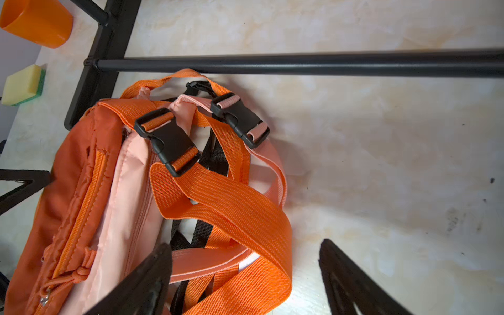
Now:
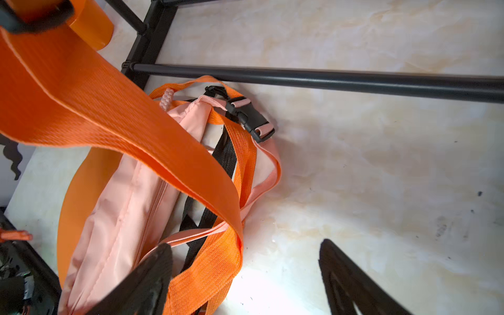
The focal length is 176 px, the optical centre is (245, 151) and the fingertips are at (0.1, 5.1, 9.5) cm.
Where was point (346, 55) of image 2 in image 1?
[338, 34]
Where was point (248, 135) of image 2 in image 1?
[239, 139]
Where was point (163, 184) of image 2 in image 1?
[146, 202]
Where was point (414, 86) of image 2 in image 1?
[418, 65]
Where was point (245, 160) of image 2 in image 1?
[238, 165]
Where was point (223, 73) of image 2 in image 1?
[202, 63]
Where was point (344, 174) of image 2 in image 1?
[343, 169]
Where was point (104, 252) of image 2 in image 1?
[85, 288]
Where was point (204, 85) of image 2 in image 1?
[184, 81]
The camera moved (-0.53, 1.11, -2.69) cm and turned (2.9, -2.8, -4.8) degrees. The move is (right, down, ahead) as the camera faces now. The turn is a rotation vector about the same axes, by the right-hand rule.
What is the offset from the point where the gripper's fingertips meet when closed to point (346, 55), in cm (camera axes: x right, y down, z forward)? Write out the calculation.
Same point in image 1: (338, 34)
Lens distortion: small
Without the rotation = (338, 34) rotated by (-2.9, 2.8, 4.8) degrees = (355, 52)
Parallax in x = 355 - 346 = 9 px, too small to triangulate
Estimated depth ≈ 24.0 cm
Right of the camera ≈ 13.8 cm
Down from the camera ≈ -12.2 cm
From the fingertips = (right, down, depth) - fingertips = (13.8, -12.2, 24.0) - (0.1, 5.1, 9.5) = (13.7, -17.3, 14.5) cm
If I closed now, would that point be between the fingertips? no
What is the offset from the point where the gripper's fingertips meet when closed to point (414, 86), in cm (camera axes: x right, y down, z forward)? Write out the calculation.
Same point in image 1: (418, 65)
Lens distortion: small
Without the rotation = (418, 65) rotated by (-2.9, 2.8, 4.8) degrees = (438, 87)
Parallax in x = 438 - 414 = 24 px
Pixels from centre = 438 - 245 = 193 px
Depth = (focal length · move right - pixels from centre · move ahead) / parallax = (176 · (-0.53) - 193 · (-2.69)) / 24 = (-93.28 - (-519.17)) / 24 = 425.89 / 24 = 17.7 cm
Right of the camera ≈ 17.1 cm
Down from the camera ≈ -6.1 cm
From the fingertips = (right, down, depth) - fingertips = (17.1, -6.1, 17.7) - (0.1, 5.1, 9.5) = (17.0, -11.2, 8.2) cm
If I closed now, would that point be between the fingertips? no
